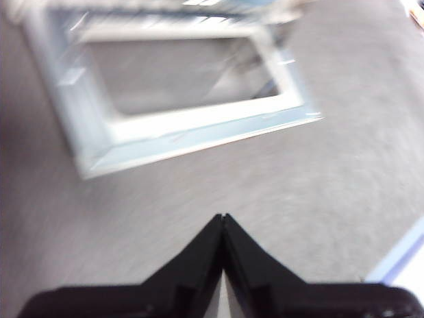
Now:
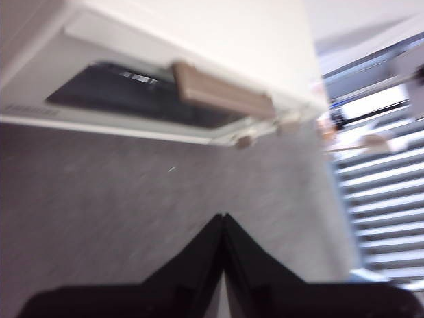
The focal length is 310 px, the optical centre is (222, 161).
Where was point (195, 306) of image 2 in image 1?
on the gripper
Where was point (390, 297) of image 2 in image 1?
on the gripper
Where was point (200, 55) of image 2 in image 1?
out of view
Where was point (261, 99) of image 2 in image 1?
out of view
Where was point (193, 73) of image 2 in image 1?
out of view
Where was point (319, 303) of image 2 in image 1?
on the gripper
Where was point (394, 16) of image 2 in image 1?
out of view
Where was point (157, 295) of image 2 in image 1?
on the gripper
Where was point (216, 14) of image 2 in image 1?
out of view
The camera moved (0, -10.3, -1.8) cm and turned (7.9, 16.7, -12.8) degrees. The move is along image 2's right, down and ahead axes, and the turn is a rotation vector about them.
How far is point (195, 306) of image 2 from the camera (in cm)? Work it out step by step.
In image 1: it moves with the camera, so can't triangulate
Depth ≈ 7.3 cm
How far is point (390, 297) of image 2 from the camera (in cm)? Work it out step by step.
In image 1: it moves with the camera, so can't triangulate
Depth ≈ 5.4 cm
